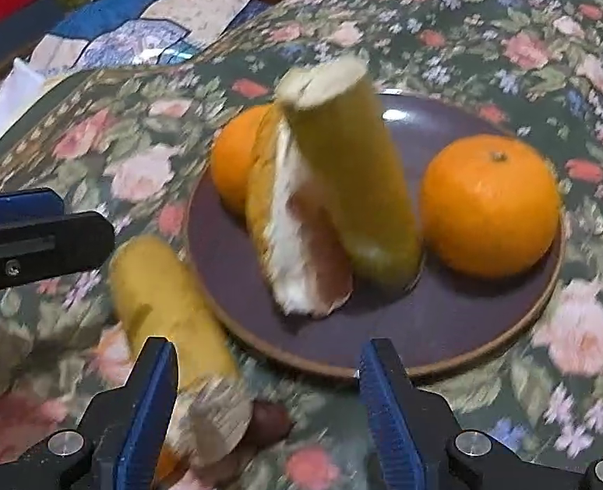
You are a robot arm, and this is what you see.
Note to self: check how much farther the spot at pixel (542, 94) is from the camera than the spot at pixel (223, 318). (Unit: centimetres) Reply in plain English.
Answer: That's about 12.2 centimetres.
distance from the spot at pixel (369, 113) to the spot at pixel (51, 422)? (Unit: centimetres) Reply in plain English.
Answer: I get 18.0 centimetres.
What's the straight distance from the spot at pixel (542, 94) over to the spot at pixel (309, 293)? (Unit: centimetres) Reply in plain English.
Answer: I'd say 26.0 centimetres.
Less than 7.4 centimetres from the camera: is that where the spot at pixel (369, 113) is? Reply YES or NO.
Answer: NO
